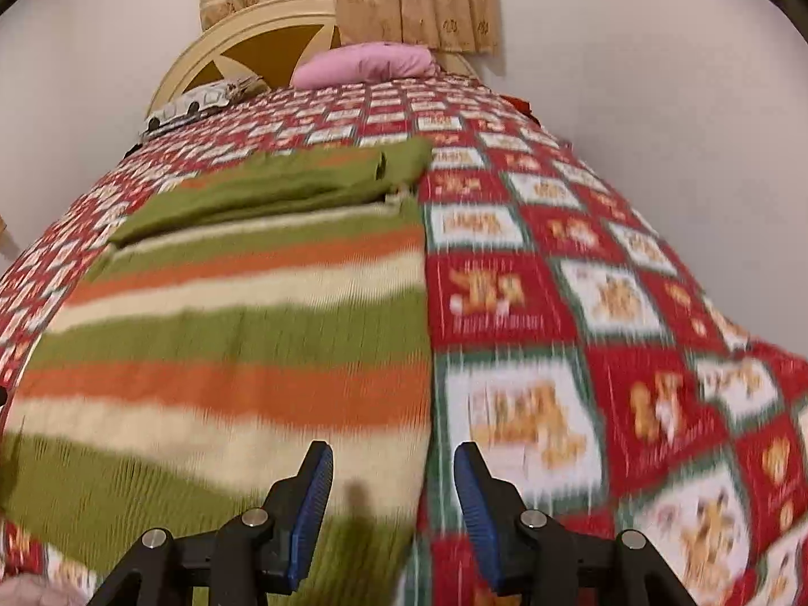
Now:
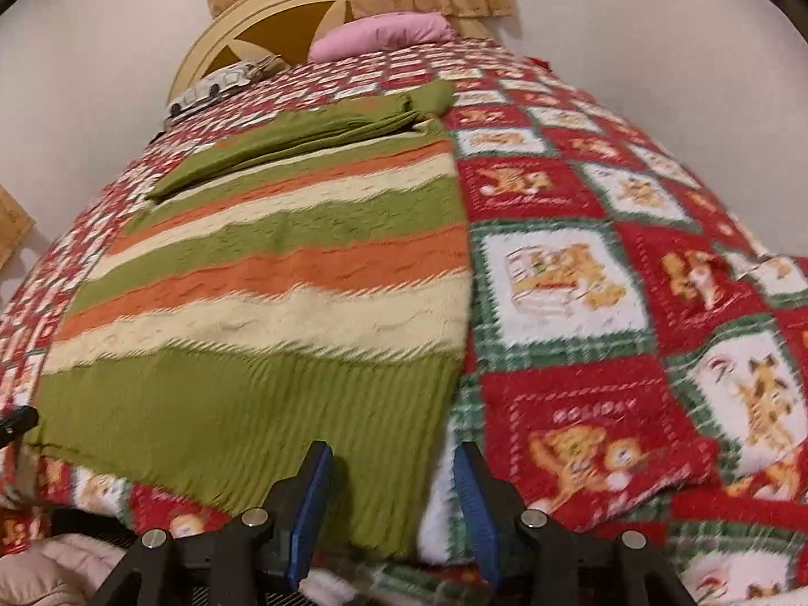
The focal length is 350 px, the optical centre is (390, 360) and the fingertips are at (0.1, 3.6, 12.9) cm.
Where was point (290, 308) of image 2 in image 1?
[246, 440]
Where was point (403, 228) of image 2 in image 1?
[362, 352]
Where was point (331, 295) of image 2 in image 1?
[287, 431]
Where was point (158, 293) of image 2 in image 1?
[117, 380]
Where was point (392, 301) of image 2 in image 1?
[347, 451]
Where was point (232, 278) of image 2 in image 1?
[187, 383]
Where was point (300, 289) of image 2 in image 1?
[255, 418]
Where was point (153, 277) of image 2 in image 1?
[112, 356]
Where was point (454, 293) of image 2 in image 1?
[410, 449]
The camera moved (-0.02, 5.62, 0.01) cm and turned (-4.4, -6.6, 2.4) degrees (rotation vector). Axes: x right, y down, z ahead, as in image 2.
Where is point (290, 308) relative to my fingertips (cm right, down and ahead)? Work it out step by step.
In image 1: (246, 440)
Lens distortion: too large to triangulate
Depth by eye ≈ 17.1 cm
Right of the camera ≈ -5.1 cm
Down from the camera ≈ -2.6 cm
From the fingertips = (right, down, depth) - fingertips = (-5.1, -2.6, 17.1) - (0.1, 3.6, 12.9) = (-5.2, -6.2, 4.2) cm
Between the fingers? no
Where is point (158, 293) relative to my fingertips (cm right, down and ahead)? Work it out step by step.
In image 1: (117, 380)
Lens distortion: too large to triangulate
Depth by eye ≈ 21.8 cm
Right of the camera ≈ -17.5 cm
Down from the camera ≈ -5.0 cm
From the fingertips = (right, down, depth) - fingertips = (-17.5, -5.0, 21.8) - (0.1, 3.6, 12.9) = (-17.6, -8.6, 8.9) cm
Between the fingers? no
